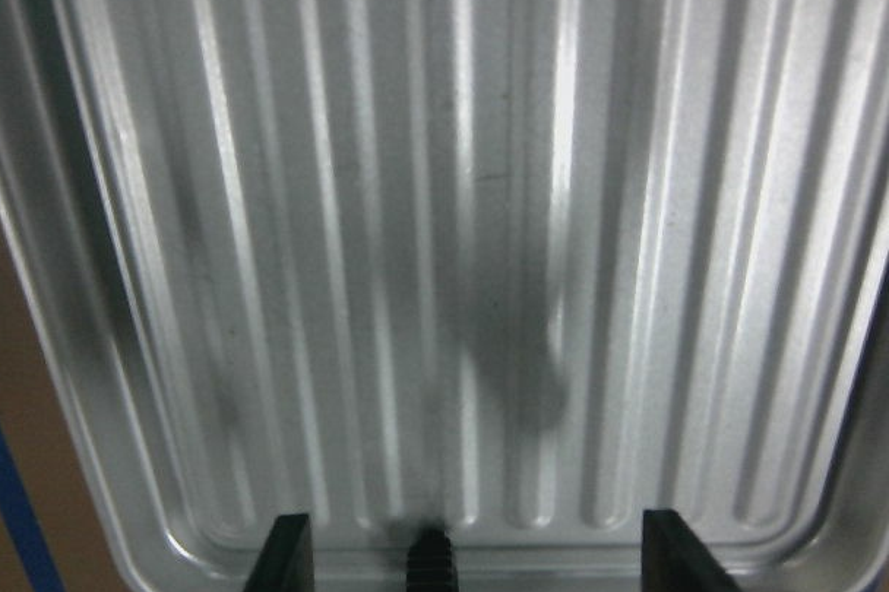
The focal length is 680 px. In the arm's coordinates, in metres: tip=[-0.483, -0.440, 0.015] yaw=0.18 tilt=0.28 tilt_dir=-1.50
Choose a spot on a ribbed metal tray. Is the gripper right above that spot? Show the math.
Ribbed metal tray: pixel (487, 241)
Spot straight below the gripper: (470, 472)
Gap right in the image ≈ 0.003 m
Gap up in the image ≈ 0.067 m
Image right, in the arm's axes = (cos(yaw), sin(yaw)) = (cos(0.18), sin(0.18)) = (0.984, 0.179)
Image up, in the arm's axes = (-sin(yaw), cos(yaw)) = (-0.179, 0.984)
Move = gap right · image right + gap up · image up = 0.003 · (0.984, 0.179) + 0.067 · (-0.179, 0.984) = (-0.009, 0.066) m
Goal = tip + move = (-0.483, -0.440) + (-0.009, 0.066) = (-0.492, -0.374) m
Length of the move = √((-0.009)² + 0.066²) = 0.067 m
Lined up (within 0.02 m)? 0.067 ≥ 0.02, so no
